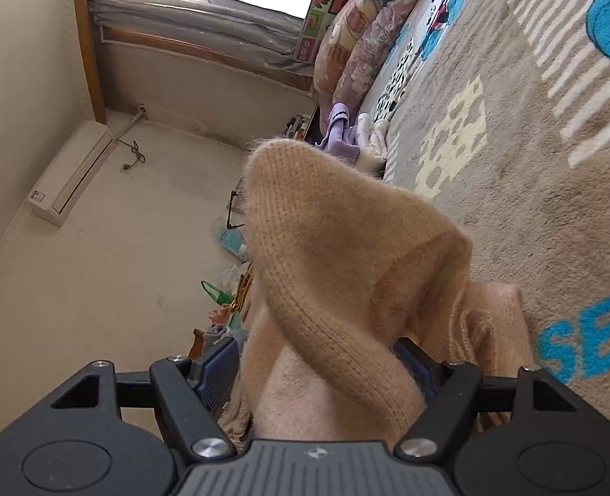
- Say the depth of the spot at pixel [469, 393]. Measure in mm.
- 72 mm
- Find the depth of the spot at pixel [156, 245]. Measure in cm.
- 211.9 cm
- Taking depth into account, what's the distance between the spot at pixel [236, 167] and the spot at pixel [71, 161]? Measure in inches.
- 49.3 in
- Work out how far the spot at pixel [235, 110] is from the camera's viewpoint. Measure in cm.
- 230.7 cm
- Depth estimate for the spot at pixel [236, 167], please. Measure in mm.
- 2529 mm
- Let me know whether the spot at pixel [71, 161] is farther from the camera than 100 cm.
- Yes
